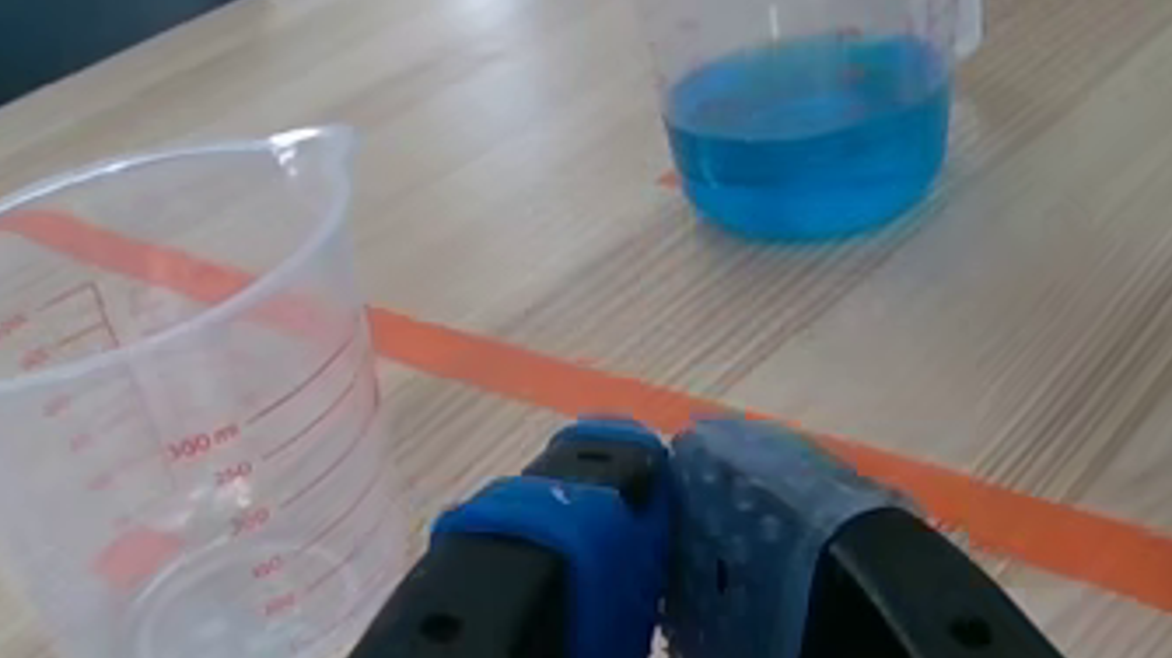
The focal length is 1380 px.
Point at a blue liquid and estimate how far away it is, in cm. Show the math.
Location: (806, 141)
Opposite edges: (676, 162), (945, 117)
Span in pixels = √((945 - 676)² + (162 - 117)²) = 273 px
Actual span ≈ 7.2 cm
Distance from the camera = focal length · actual span / span in pixels = 1380 · 7.2 / 273 = 36.4 cm
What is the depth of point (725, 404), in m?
0.32
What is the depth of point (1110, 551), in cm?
25.5
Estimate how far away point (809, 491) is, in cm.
10.8
